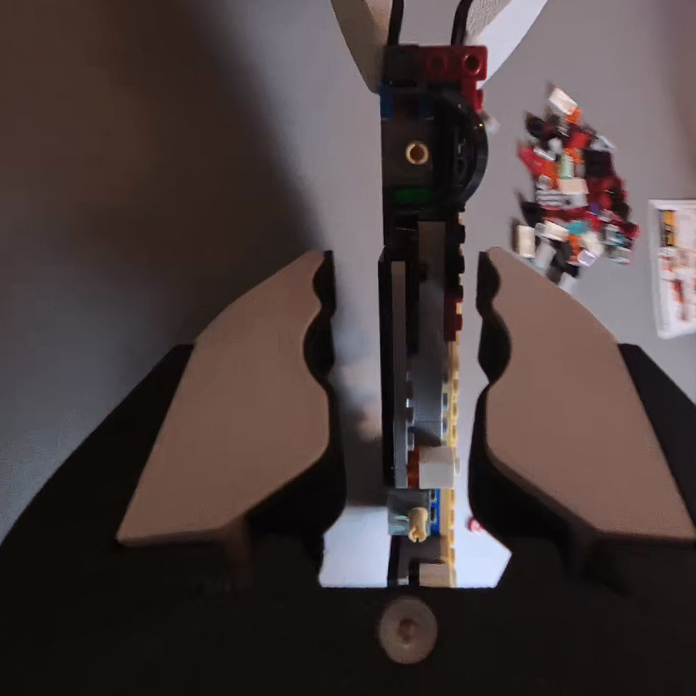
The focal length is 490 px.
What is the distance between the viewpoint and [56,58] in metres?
0.152

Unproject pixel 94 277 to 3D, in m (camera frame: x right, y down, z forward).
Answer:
(-0.077, -0.024, 0.163)

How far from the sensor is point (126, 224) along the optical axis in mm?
165

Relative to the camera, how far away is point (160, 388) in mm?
89

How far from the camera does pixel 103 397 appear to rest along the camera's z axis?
6.60 inches

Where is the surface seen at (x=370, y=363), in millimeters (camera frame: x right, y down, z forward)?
(11, 5, 212)

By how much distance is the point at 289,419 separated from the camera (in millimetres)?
81

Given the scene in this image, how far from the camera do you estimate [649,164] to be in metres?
0.304

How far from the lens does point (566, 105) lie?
0.255 m

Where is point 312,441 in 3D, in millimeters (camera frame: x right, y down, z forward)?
(-5, 13, 78)

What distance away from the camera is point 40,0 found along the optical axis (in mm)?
149

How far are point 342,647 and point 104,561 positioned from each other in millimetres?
32

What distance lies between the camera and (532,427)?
75 mm

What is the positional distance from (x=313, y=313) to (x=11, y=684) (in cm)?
6.5
